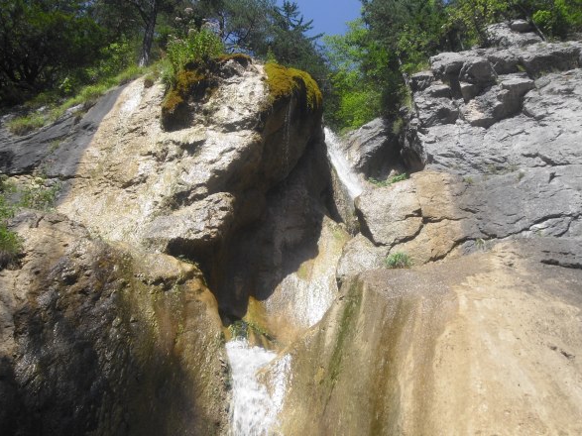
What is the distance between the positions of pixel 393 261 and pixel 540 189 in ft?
12.4

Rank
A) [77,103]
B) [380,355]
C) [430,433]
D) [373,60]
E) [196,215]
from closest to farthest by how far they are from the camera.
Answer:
[430,433]
[380,355]
[196,215]
[77,103]
[373,60]

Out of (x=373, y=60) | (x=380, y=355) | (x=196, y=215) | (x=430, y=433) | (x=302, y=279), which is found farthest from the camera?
(x=373, y=60)

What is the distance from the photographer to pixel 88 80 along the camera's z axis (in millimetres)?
15264

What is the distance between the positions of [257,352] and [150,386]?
239 cm

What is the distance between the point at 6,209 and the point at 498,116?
485 inches

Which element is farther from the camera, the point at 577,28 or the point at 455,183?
the point at 577,28

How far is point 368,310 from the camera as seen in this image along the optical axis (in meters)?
6.45

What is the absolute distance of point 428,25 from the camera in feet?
54.9

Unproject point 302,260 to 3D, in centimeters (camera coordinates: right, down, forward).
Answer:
(36, 121, 1157)

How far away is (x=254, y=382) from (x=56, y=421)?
290cm

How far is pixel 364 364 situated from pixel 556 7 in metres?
14.9

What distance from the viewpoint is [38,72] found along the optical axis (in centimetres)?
1650

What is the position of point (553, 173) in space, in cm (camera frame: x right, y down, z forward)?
(614, -103, 896)

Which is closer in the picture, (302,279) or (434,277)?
(434,277)

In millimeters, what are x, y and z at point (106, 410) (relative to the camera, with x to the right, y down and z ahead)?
(-2543, 2677, 5772)

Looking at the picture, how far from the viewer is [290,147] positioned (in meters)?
12.2

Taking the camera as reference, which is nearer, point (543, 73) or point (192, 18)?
point (543, 73)

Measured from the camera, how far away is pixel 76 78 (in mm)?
15246

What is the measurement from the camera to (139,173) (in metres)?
10.2

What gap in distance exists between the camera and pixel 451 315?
18.1 ft

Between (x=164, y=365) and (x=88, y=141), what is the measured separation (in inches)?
299

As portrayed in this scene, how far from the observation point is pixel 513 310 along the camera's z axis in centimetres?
539
